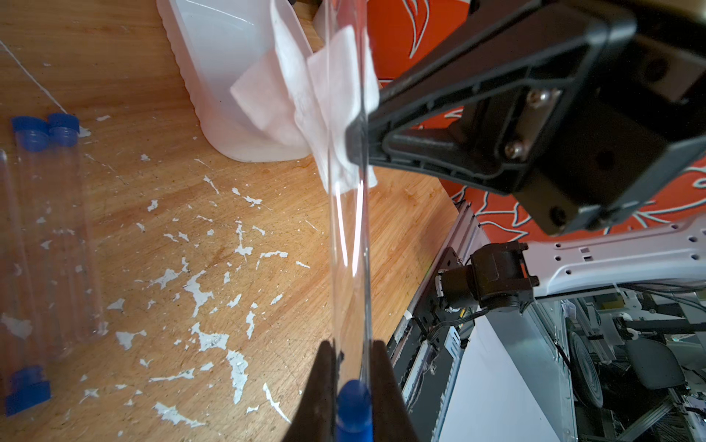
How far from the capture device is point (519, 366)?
0.542 meters

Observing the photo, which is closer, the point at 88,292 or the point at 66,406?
the point at 66,406

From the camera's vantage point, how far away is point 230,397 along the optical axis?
0.673 ft

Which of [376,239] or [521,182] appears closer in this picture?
[521,182]

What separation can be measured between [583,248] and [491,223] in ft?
1.126

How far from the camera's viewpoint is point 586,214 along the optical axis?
0.322 feet

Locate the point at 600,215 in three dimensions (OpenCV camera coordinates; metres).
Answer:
(0.099, 0.001, 0.101)

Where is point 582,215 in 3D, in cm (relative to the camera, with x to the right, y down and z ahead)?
(9.0, 0.1, 9.8)

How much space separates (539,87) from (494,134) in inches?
0.98

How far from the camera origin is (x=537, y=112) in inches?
3.68

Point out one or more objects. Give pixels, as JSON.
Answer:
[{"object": "tube", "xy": [350, 248]}]

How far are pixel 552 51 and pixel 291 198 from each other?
0.923ft

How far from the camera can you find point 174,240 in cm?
21.9

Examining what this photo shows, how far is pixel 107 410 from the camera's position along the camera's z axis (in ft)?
0.532

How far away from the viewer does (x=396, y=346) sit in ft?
1.130

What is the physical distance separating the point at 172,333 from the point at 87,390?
1.94 inches

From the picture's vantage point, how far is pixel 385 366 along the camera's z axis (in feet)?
0.261

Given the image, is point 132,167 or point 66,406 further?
point 132,167
